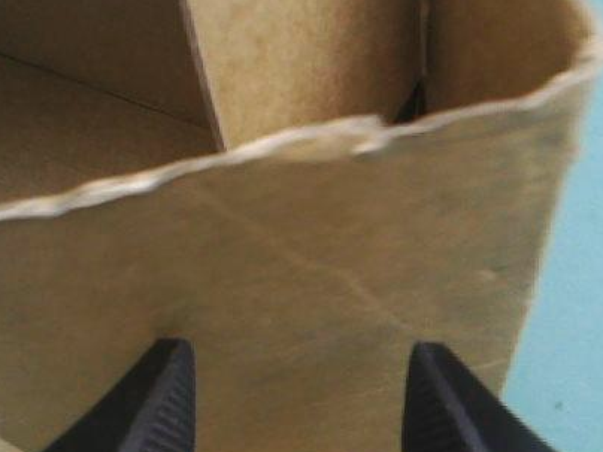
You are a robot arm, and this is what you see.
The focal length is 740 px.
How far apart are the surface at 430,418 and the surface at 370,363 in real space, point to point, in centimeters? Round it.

5 centimeters.

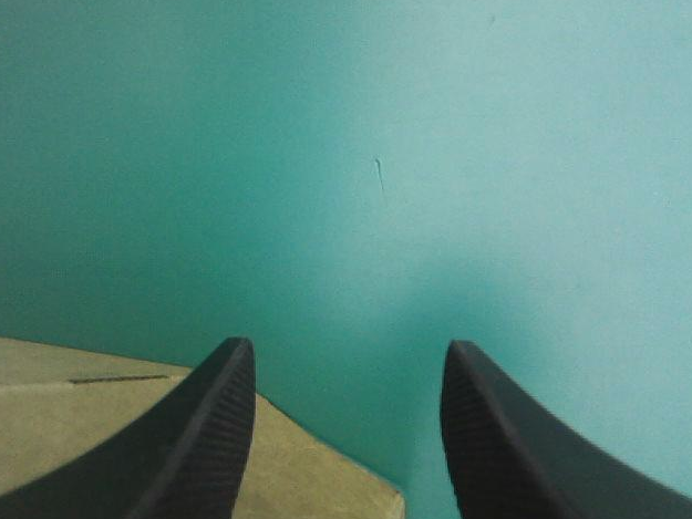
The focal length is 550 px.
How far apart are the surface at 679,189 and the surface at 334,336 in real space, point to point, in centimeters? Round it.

17 centimeters.

